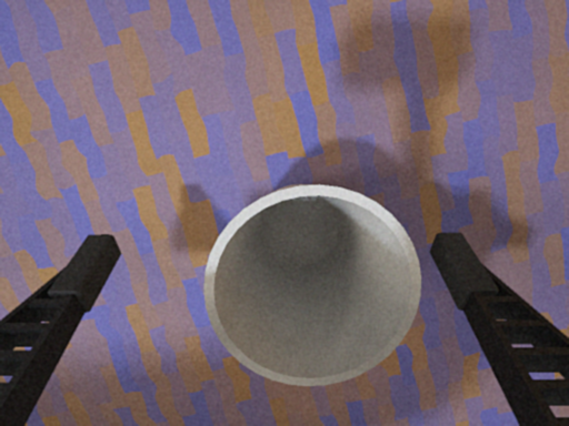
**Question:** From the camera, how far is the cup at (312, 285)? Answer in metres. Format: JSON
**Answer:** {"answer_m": 0.155}

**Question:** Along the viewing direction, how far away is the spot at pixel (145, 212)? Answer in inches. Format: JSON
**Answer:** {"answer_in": 6.7}

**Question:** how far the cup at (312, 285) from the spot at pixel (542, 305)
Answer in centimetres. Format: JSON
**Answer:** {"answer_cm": 13.8}

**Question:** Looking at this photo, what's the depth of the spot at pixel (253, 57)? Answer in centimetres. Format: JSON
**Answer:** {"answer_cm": 15.4}

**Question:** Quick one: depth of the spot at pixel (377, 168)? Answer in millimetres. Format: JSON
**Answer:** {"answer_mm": 167}

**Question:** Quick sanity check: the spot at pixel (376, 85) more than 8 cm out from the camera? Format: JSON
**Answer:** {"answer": true}

